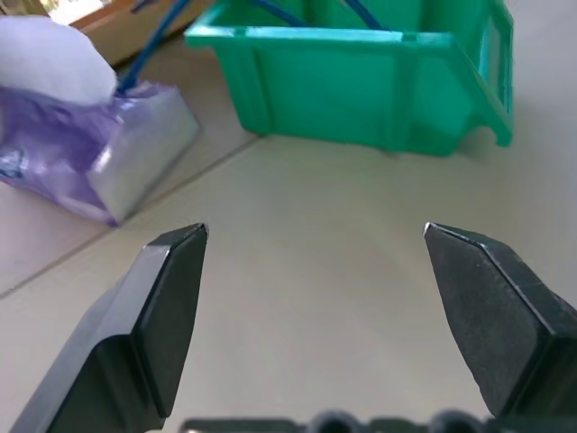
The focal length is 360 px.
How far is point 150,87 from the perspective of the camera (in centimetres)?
25.5

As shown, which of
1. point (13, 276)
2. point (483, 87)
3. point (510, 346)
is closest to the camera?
point (510, 346)

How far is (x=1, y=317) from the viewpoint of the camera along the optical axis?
0.694 feet

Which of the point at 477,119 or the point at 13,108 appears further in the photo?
the point at 13,108

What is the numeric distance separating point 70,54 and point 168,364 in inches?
8.45

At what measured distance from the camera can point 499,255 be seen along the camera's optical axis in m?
0.07

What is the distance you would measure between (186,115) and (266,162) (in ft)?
0.21

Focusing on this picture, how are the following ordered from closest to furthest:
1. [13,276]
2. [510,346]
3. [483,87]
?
[510,346] < [483,87] < [13,276]

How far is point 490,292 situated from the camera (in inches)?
2.83

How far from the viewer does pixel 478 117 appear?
0.627ft

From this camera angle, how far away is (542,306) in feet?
0.20

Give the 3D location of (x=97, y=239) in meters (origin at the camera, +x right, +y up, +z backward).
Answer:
(-0.127, -0.014, -0.235)

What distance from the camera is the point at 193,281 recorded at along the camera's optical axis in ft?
0.29

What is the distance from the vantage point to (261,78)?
21.9 cm

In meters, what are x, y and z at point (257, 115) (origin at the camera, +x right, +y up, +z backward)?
(-0.022, 0.072, -0.247)

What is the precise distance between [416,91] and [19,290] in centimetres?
26.6

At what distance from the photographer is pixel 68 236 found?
0.788 feet

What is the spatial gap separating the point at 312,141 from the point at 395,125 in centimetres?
6.4

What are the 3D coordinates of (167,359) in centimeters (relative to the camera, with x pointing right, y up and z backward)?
(-2.4, -2.8, -6.9)

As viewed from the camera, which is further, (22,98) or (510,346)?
(22,98)

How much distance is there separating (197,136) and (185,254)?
21.5cm

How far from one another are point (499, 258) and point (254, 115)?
205 mm

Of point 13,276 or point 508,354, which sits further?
point 13,276
